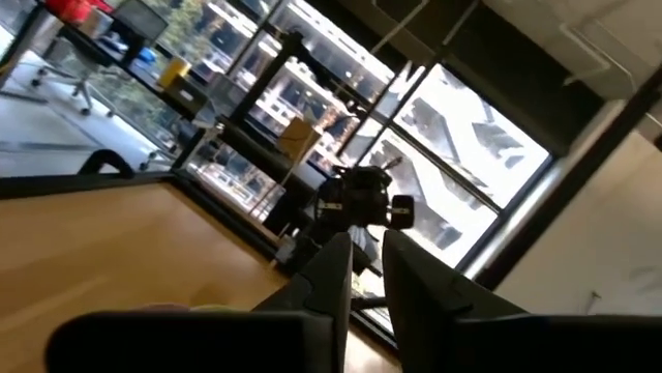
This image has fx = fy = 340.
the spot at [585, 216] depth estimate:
267.2 cm
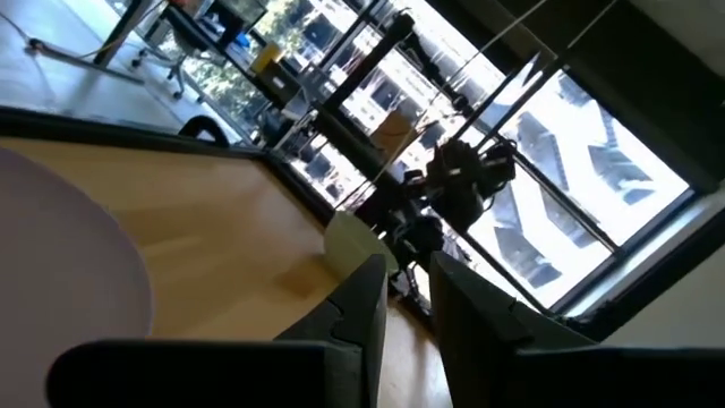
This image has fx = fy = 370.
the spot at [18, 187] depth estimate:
29.5 cm
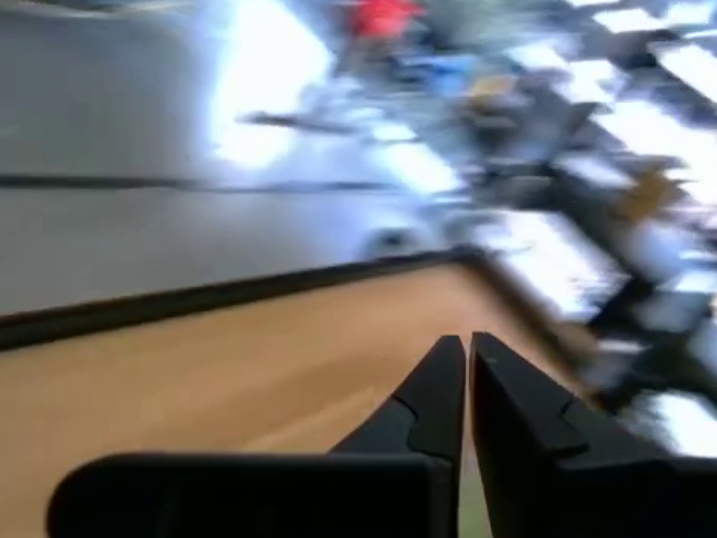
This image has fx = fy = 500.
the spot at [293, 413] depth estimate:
48.3 cm
